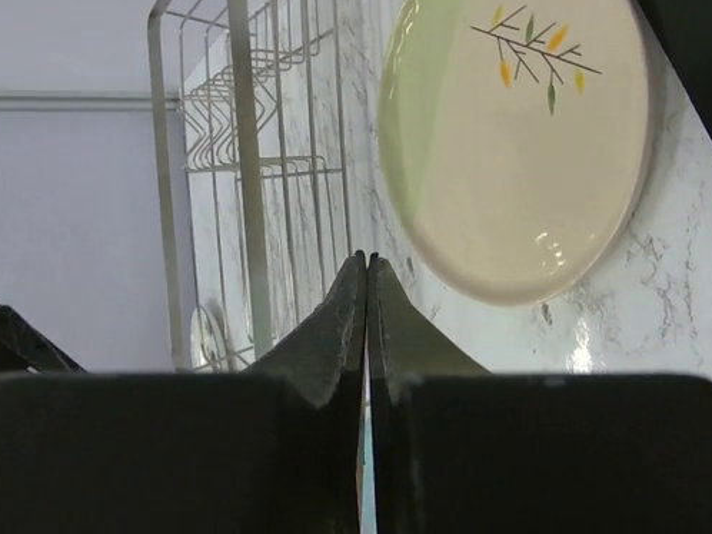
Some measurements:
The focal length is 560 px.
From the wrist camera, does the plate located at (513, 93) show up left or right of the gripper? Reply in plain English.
With respect to the fingers, the plate located at (513, 93) is located on the right.

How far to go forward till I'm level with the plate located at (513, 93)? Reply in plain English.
The forward distance from the fingertips along the approach axis to the plate located at (513, 93) is 15.8 centimetres.

